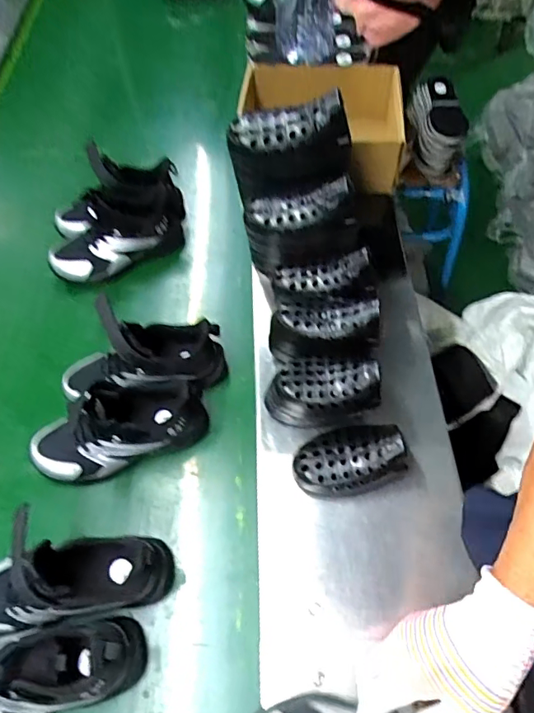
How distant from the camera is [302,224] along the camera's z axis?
625 millimetres

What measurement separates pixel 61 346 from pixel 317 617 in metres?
0.509

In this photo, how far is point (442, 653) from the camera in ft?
1.196

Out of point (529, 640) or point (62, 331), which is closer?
point (529, 640)

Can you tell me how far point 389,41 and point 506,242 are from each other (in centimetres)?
83.3

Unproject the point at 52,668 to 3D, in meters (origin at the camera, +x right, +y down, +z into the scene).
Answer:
(-0.197, 0.286, 0.449)

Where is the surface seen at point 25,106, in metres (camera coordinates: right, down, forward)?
(-0.519, -0.535, 1.051)

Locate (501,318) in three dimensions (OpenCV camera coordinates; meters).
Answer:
(0.522, -0.083, 1.089)

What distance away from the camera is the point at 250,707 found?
1.636 feet

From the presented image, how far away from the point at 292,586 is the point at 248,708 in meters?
0.124

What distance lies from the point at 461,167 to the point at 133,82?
2.687 feet

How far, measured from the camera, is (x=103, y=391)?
1.862ft

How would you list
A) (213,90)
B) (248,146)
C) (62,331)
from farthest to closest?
(213,90) → (62,331) → (248,146)

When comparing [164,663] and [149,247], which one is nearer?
[164,663]

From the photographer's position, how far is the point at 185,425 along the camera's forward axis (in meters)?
0.614

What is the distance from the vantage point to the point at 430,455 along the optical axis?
600mm

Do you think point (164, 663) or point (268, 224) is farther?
point (268, 224)

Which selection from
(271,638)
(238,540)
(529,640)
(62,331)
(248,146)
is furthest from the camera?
(62,331)

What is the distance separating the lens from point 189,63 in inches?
46.84

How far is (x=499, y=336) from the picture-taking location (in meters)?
1.092

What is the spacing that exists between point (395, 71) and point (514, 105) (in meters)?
1.139

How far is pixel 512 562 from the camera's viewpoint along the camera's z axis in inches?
14.43

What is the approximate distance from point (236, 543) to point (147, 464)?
15.1 cm
